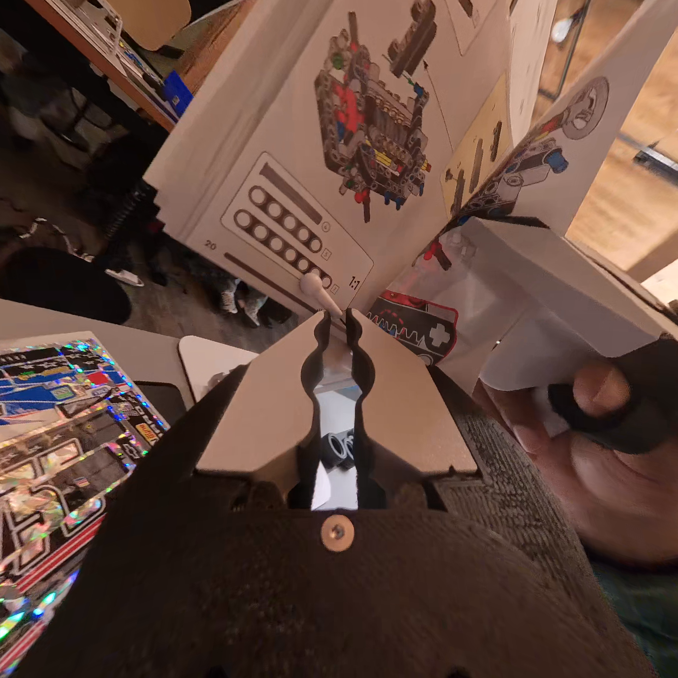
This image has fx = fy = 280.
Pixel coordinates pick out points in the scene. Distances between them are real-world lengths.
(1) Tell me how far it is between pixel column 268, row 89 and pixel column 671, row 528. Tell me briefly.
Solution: It comes to 22.6 cm.
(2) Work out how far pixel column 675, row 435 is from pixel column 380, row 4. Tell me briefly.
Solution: approx 18.2 cm
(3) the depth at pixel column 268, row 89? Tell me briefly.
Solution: 9.6 cm.
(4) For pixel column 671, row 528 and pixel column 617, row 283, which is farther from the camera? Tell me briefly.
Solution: Pixel column 671, row 528, it's more distant.
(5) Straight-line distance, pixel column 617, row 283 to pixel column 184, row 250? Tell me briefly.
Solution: roughly 242.4 cm
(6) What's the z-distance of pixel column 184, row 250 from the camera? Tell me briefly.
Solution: It's roughly 208.5 cm from the lens.
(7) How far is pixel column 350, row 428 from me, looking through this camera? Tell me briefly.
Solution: I'd estimate 57.9 cm.
